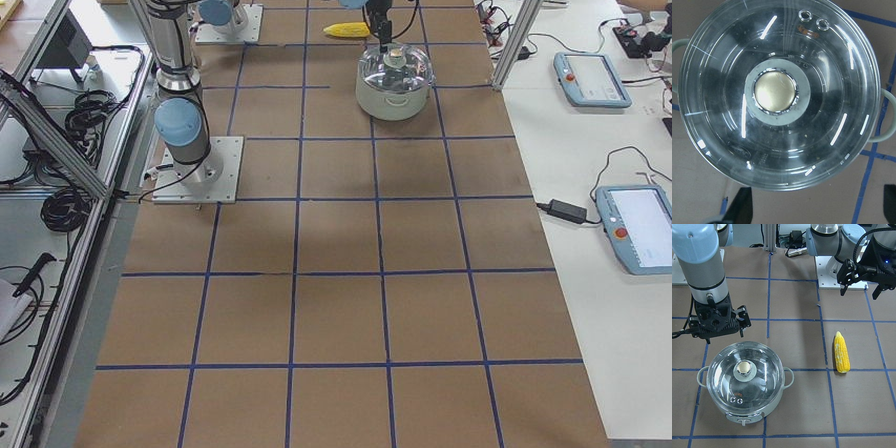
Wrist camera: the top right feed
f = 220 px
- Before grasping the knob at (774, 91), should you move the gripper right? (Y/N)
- N
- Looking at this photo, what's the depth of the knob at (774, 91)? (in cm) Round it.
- It's about 20 cm away.
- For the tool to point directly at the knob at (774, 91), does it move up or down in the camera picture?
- Up, as the camera sees it.
